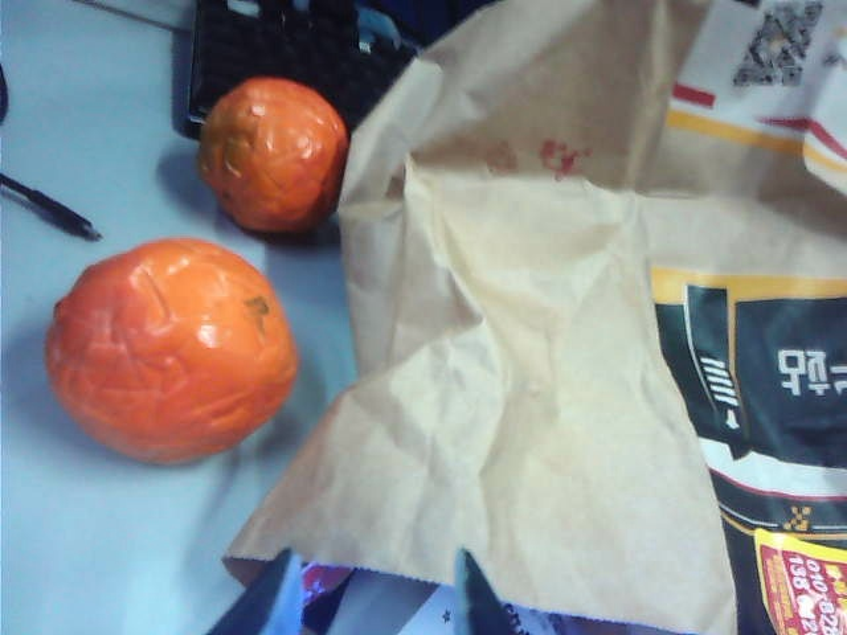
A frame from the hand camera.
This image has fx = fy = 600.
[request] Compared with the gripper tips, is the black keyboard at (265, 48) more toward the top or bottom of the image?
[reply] top
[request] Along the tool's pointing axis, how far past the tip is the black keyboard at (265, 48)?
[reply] 36.1 cm
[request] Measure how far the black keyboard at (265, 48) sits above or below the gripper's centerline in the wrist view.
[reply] 4.3 cm up
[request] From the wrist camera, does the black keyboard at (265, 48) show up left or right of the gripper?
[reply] left
